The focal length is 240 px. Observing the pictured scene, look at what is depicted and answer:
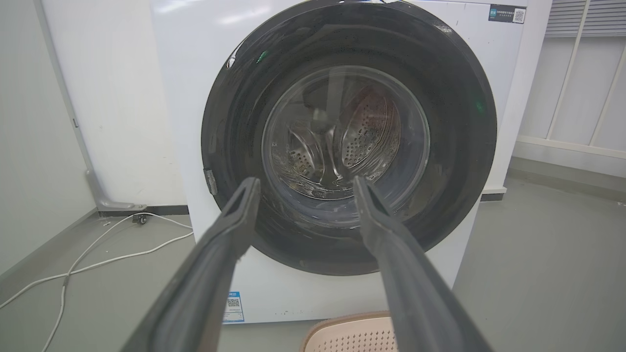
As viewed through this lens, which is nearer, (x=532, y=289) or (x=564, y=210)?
(x=532, y=289)

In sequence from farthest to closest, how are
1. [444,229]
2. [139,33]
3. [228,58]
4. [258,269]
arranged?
1. [139,33]
2. [258,269]
3. [444,229]
4. [228,58]

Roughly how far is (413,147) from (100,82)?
3.769ft

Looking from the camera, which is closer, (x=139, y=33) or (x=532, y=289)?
(x=532, y=289)

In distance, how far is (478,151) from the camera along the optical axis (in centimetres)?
39.1

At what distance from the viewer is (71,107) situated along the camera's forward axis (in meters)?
0.934

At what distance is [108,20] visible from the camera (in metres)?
0.827

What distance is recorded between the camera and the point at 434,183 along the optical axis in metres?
0.432

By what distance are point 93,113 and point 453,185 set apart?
50.31 inches

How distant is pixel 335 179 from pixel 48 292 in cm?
99.2

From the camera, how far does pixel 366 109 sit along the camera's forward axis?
0.459m

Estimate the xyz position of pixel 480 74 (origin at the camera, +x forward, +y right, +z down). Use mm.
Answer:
(343, 248, -139)

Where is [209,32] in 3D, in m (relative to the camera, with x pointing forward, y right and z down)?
(0.364, -0.156, -0.210)

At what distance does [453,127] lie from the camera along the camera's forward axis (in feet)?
1.280

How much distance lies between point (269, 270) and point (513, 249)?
92.8 cm

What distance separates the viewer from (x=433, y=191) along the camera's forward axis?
43.5 centimetres

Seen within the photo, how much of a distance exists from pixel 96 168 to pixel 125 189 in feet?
0.482

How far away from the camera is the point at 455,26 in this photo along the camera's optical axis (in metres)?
0.376

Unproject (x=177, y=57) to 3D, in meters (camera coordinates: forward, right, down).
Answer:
(0.373, -0.210, -0.176)

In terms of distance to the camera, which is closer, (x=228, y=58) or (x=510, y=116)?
(x=228, y=58)

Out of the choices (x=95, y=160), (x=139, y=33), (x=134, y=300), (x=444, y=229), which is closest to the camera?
(x=444, y=229)

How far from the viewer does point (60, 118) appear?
2.953 ft

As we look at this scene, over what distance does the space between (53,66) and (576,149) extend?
2.654m
